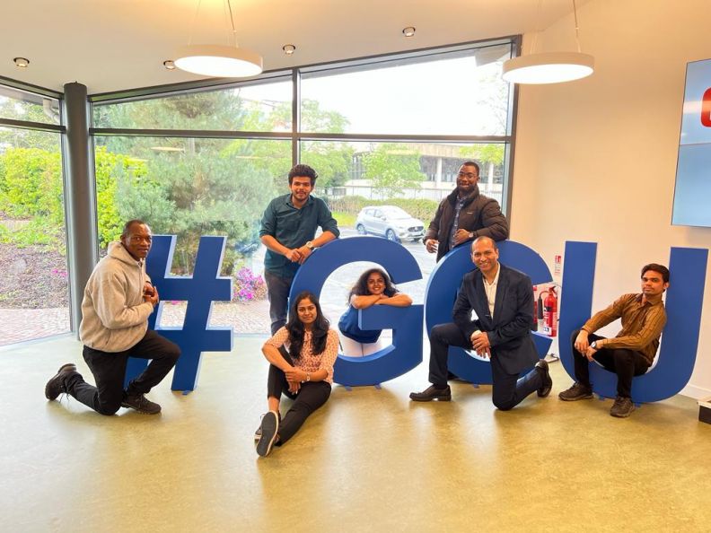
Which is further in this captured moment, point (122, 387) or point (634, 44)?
point (634, 44)

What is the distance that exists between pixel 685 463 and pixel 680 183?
212 cm

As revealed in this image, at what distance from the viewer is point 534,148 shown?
5086 millimetres

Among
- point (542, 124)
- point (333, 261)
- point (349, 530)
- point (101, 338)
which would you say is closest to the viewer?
point (349, 530)

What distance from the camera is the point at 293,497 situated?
244 cm

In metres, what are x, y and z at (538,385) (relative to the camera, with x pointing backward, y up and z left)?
(-3.70, -0.89, -1.37)

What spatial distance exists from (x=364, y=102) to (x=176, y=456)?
3.80 meters

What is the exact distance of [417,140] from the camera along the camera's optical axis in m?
5.15

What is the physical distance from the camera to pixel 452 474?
8.81 feet

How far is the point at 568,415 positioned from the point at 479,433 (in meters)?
0.78

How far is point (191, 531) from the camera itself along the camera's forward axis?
7.16 ft

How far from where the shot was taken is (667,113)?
3.99m

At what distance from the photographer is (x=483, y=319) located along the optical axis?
3531 millimetres

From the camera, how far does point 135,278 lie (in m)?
3.29

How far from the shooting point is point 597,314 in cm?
367

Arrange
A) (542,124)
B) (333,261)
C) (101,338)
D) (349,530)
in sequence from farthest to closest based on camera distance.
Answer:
(542,124) → (333,261) → (101,338) → (349,530)

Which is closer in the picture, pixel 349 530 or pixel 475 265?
pixel 349 530

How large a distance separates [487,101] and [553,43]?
797mm

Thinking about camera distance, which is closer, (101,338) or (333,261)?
(101,338)

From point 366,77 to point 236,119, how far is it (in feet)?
4.69

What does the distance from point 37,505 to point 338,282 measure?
367 centimetres

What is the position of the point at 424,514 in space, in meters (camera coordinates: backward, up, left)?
(-2.34, -1.17, -0.33)

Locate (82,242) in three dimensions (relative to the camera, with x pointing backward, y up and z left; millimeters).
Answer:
(-5023, 242, 2782)
